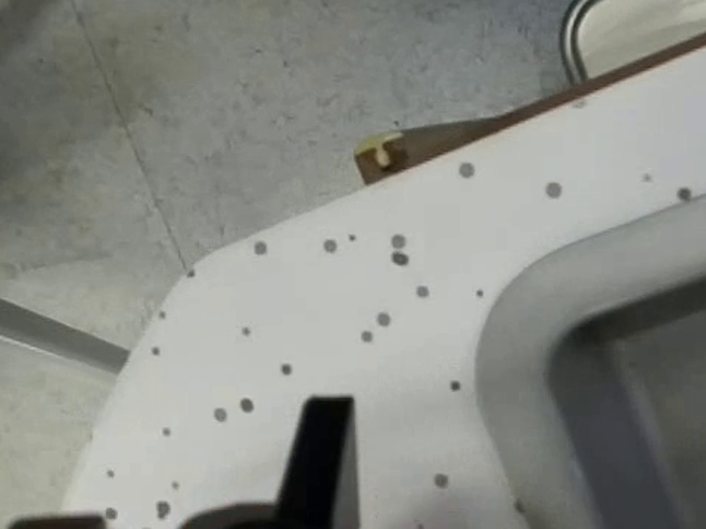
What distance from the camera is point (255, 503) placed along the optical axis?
23.0 centimetres

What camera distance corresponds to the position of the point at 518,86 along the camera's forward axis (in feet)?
2.438

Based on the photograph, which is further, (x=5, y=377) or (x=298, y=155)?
(x=5, y=377)

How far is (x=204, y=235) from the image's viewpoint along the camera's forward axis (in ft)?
2.685

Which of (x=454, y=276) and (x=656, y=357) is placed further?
(x=656, y=357)

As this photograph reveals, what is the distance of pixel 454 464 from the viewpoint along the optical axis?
8.51 inches

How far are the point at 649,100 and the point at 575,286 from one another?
3.7 centimetres

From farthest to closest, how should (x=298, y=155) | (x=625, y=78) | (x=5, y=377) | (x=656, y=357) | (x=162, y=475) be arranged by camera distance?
1. (x=5, y=377)
2. (x=298, y=155)
3. (x=656, y=357)
4. (x=162, y=475)
5. (x=625, y=78)

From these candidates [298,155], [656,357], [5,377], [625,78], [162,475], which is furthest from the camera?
[5,377]

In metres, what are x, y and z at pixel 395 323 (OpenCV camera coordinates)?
(0.009, 0.012, 0.216)

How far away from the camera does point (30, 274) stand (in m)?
0.862

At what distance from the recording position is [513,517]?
21.4 cm

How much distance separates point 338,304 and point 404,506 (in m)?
0.044

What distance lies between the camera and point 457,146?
21.1 centimetres

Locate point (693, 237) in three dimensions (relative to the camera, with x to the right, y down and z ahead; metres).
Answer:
(0.063, -0.005, 0.196)

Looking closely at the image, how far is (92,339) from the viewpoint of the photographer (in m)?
0.745

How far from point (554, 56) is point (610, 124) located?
0.546 metres

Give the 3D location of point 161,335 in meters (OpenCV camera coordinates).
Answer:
(-0.040, 0.015, 0.232)

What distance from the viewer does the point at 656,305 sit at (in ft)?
0.866

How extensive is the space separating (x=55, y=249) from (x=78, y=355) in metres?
0.148

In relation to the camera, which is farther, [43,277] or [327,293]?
[43,277]

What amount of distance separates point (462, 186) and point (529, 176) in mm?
13
